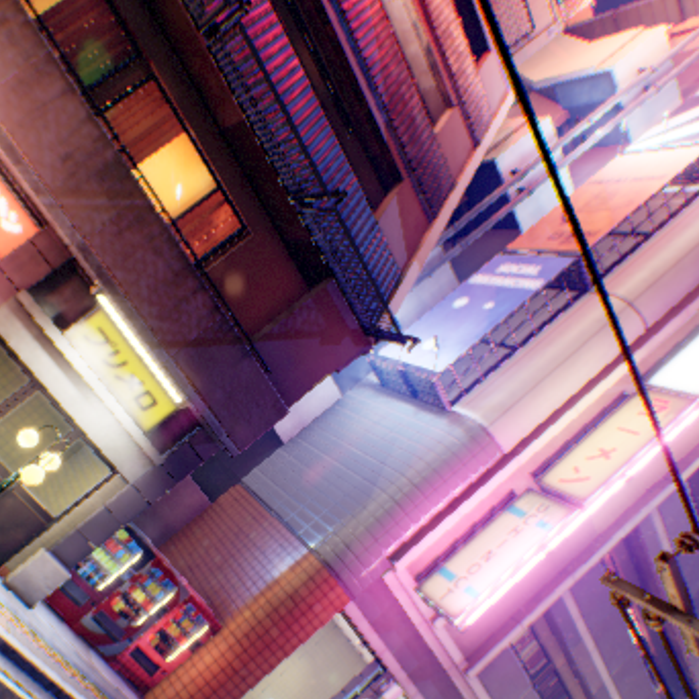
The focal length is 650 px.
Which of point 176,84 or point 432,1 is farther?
point 432,1

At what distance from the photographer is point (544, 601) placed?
15678 mm

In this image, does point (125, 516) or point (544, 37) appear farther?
point (544, 37)

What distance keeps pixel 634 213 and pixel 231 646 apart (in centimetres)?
1496

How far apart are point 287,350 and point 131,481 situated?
11.2 ft

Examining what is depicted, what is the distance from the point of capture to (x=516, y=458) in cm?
1435

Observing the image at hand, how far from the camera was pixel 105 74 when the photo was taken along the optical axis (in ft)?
33.6

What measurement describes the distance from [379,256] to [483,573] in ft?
21.5

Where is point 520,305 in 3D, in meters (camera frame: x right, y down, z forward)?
(3.74, -0.85, 15.86)

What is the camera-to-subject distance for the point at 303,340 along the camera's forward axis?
10.9 meters

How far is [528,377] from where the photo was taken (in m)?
15.2

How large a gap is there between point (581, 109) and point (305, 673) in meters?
21.0

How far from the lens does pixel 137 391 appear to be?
10.4 metres

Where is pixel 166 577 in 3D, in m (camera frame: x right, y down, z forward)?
(-3.56, 4.43, 11.82)

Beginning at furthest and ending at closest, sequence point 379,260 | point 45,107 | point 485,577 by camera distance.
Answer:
point 485,577 → point 379,260 → point 45,107

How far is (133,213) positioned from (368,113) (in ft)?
18.6

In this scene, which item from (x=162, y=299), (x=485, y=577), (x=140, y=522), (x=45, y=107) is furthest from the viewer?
(x=140, y=522)

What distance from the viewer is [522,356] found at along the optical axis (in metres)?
15.8

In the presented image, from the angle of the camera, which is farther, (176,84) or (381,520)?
(381,520)

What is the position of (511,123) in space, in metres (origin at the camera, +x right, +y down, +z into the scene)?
(4.47, -6.28, 20.95)

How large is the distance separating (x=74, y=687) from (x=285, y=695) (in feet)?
49.0

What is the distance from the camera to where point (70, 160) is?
8.60 metres

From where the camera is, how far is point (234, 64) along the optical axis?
9.69 metres
